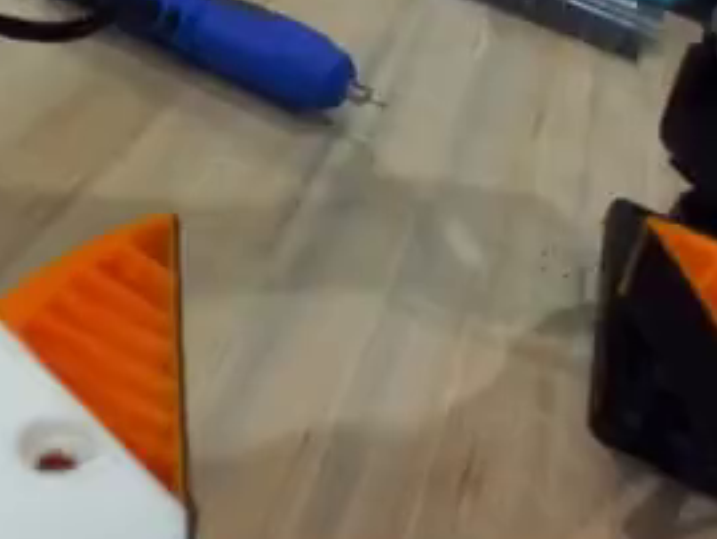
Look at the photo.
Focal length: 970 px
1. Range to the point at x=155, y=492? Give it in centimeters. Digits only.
10.4
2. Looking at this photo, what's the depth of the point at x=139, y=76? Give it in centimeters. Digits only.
53.3
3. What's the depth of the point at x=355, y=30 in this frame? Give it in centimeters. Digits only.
67.7
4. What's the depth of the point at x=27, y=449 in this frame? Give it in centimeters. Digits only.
10.7
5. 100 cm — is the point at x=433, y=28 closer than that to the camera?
yep
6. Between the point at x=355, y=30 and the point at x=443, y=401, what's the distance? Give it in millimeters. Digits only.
338
